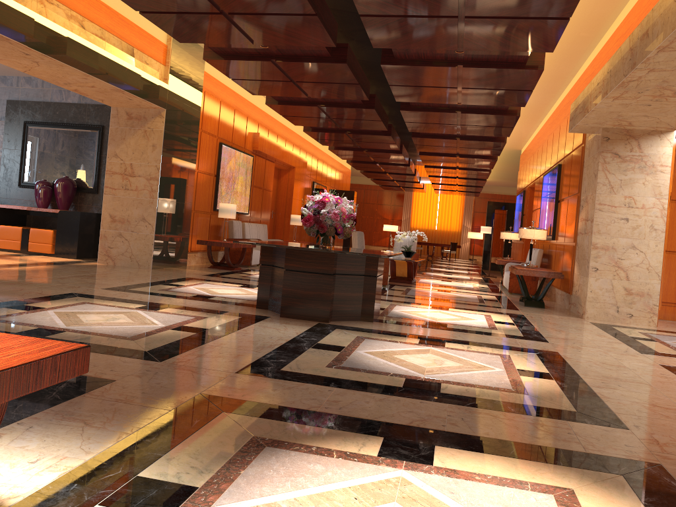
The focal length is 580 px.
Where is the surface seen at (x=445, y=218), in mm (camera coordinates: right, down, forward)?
(6061, -632, 32846)

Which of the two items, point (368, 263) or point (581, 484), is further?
point (368, 263)

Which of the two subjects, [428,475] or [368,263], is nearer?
[428,475]

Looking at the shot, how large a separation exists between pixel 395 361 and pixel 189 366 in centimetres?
155

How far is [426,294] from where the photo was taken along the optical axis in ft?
32.7

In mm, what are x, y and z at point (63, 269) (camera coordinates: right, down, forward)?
(-4083, 588, 8687)

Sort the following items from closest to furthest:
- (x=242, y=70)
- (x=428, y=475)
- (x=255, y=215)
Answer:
(x=428, y=475) → (x=242, y=70) → (x=255, y=215)

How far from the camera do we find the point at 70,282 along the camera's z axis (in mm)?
7329

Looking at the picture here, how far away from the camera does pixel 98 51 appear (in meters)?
8.03

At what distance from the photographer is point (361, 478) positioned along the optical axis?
88.8 inches

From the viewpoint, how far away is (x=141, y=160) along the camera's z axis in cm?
1004

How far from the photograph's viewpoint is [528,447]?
2776 millimetres

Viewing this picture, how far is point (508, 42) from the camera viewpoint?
675cm

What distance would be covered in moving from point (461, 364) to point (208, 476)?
109 inches

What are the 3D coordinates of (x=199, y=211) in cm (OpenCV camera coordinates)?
(-279, -37, 1176)

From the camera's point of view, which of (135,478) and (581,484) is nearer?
(135,478)

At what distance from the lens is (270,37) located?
289 inches

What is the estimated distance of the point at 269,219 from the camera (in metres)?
17.3

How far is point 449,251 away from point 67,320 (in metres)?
23.7

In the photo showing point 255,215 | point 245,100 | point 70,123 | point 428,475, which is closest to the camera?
point 428,475

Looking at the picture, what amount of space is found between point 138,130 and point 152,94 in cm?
85

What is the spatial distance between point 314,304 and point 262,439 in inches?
134

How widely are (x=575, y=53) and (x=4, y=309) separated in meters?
8.91
